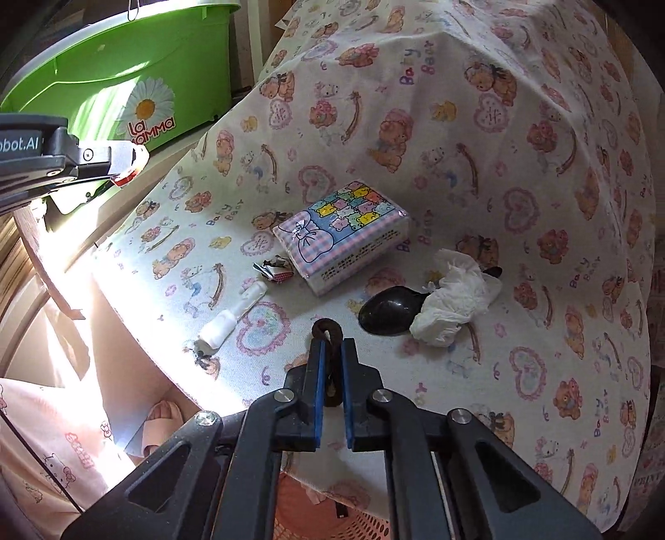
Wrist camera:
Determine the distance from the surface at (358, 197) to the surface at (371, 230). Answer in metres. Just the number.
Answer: 0.031
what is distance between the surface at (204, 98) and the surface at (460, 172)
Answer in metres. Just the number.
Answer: 0.459
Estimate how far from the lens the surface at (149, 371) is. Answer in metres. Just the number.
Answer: 0.425
